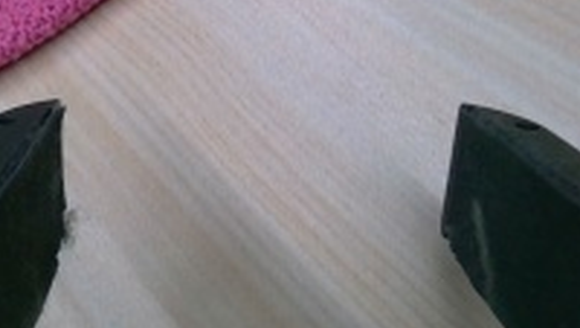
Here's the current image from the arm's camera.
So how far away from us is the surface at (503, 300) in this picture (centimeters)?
8.7 cm.

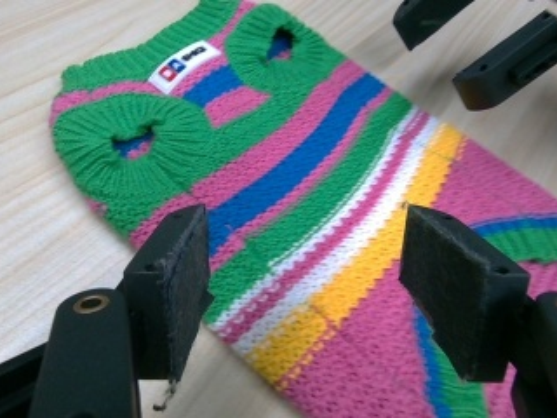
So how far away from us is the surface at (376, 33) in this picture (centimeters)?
25.5 cm.

